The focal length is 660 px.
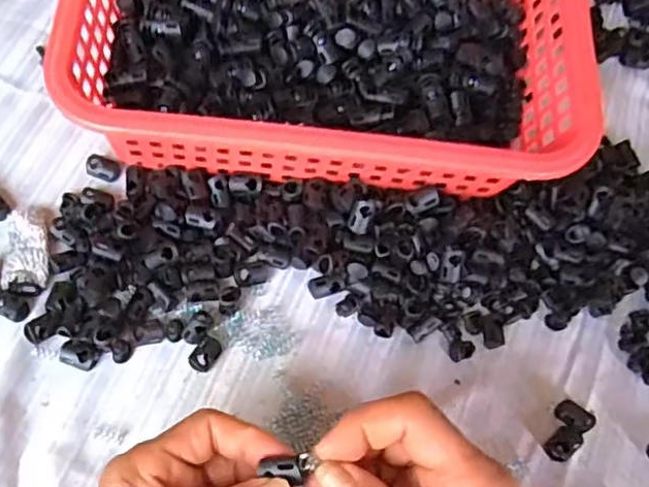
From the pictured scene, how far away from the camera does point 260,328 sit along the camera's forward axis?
383mm

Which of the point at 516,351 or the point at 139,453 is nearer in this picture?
the point at 139,453

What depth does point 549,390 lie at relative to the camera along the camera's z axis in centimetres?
39.2

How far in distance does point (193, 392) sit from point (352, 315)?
0.345 ft

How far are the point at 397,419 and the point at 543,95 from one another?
252 millimetres

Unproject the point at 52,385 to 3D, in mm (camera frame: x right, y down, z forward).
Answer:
(-153, 80, 346)

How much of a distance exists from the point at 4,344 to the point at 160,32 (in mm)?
204

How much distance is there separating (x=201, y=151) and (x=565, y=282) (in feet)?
0.745

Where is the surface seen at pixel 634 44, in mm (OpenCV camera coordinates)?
(212, -133, 521)

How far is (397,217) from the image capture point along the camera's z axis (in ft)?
1.354

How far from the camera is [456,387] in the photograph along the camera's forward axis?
0.382 meters

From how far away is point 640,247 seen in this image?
423 millimetres

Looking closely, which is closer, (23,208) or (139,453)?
(139,453)

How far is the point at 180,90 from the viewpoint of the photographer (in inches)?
15.83

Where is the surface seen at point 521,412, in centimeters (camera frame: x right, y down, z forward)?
(11.1, 9.8, 38.3)

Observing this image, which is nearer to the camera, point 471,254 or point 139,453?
point 139,453

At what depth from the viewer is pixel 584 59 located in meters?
0.412

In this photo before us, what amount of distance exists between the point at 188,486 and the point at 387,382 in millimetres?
151

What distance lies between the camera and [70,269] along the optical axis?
374 mm

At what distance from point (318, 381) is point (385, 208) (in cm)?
11.3

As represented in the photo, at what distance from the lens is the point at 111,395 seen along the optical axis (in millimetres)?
351
